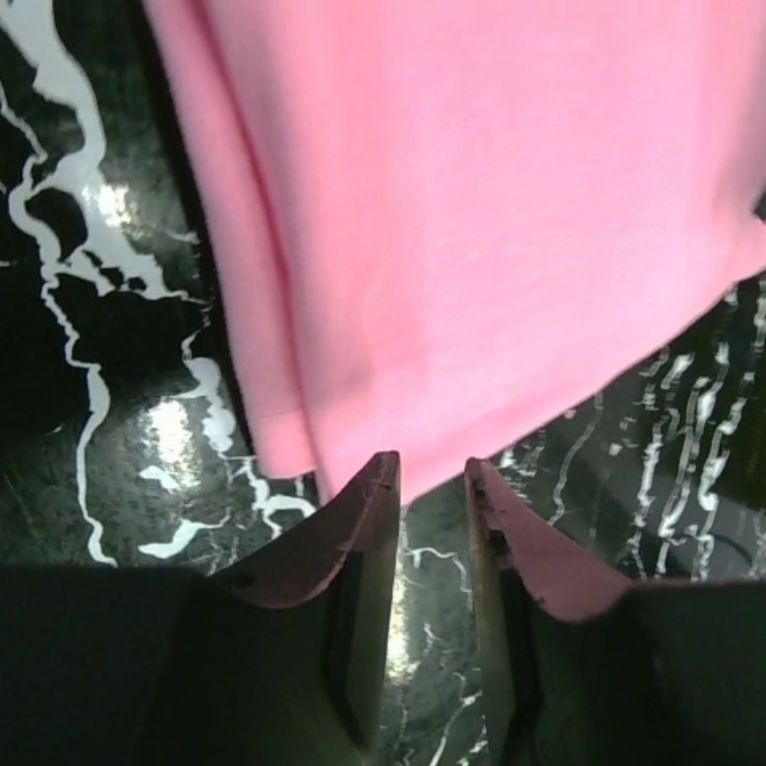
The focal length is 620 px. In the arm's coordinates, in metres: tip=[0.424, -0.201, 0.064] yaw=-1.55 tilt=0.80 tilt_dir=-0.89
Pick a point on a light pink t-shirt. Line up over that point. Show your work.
Light pink t-shirt: pixel (474, 203)
Where the gripper would land: (364, 424)
Error right in the image ≈ 0.033 m
Error up in the image ≈ 0.057 m
Image right, in the arm's axes = (cos(yaw), sin(yaw)) = (cos(-1.55), sin(-1.55)) = (0.021, -1.000)
Image up, in the arm's axes = (-sin(yaw), cos(yaw)) = (1.000, 0.021)
Move = error right × image right + error up × image up = 0.033 × (0.021, -1.000) + 0.057 × (1.000, 0.021) = (0.058, -0.032) m
New position = tip + move = (0.424, -0.201) + (0.058, -0.032) = (0.482, -0.233) m
Distance to move = √(0.058² + (-0.032)²) = 0.066 m
Lined up to begin with (within 0.02 m)? 0.066 ≥ 0.02, so no
